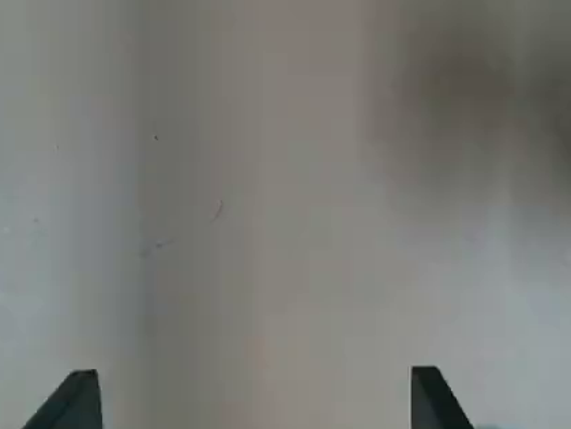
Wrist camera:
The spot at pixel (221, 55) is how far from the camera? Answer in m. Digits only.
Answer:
0.522
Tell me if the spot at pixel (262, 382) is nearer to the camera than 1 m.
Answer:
yes
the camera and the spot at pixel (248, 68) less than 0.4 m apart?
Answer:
no
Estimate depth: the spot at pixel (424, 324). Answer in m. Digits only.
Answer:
0.558
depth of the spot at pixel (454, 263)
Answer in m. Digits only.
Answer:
0.547
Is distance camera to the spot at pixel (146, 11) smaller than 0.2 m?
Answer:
no
